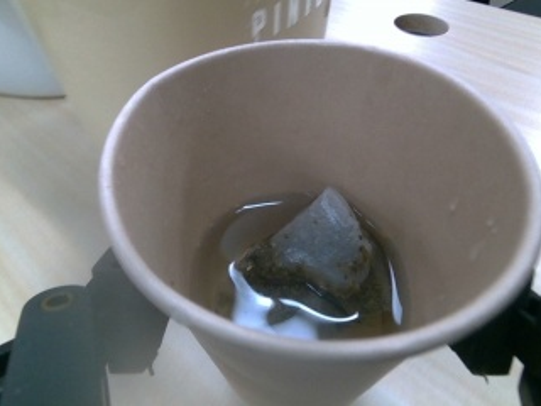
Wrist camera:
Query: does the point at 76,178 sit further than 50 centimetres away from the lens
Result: No.
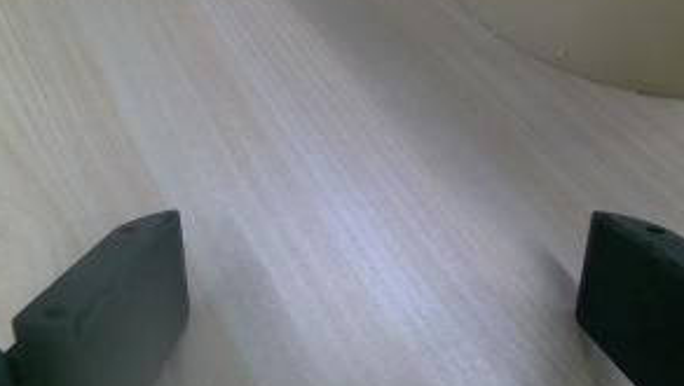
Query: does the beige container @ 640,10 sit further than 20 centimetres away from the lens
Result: No.
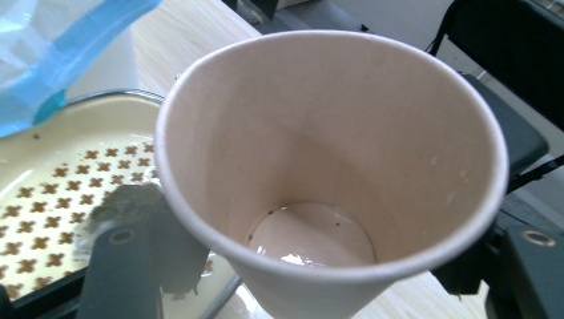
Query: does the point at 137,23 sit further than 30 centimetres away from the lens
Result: Yes.
